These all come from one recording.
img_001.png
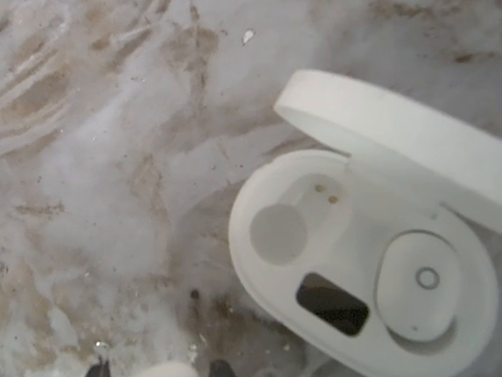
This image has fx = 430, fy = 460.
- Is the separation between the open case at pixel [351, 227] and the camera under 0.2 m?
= yes
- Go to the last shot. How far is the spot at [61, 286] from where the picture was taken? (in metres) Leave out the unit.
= 0.135
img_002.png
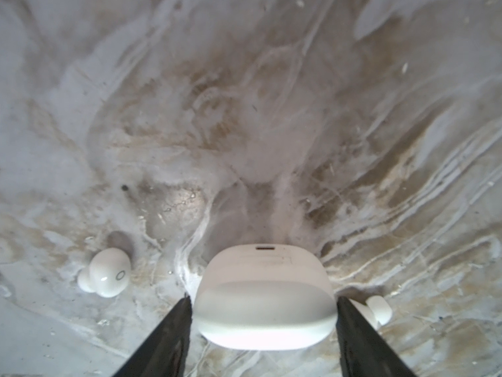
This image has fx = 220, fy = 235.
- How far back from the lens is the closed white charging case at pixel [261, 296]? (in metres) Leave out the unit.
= 0.083
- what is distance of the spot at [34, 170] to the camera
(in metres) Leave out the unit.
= 0.096
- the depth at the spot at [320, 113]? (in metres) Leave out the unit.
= 0.079
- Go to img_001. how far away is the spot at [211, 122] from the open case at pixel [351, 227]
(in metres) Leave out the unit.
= 0.048
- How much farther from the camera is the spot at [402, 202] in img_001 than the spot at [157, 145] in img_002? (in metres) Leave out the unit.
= 0.023
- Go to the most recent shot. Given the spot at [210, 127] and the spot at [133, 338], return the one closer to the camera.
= spot at [210, 127]
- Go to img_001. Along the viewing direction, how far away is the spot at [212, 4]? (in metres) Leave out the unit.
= 0.128
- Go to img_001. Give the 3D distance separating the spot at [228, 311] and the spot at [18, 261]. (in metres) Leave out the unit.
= 0.072
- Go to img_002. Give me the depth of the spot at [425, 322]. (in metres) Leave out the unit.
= 0.124
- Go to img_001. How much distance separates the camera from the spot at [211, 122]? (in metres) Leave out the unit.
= 0.129
